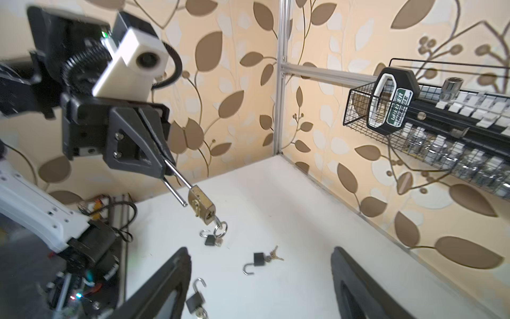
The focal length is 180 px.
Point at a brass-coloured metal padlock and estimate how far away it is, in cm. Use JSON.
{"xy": [204, 208], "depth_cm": 15.0}
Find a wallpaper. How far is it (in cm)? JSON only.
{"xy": [443, 219], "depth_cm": 46.5}
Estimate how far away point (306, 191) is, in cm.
74.7
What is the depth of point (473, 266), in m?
0.44
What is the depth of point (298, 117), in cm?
84.6
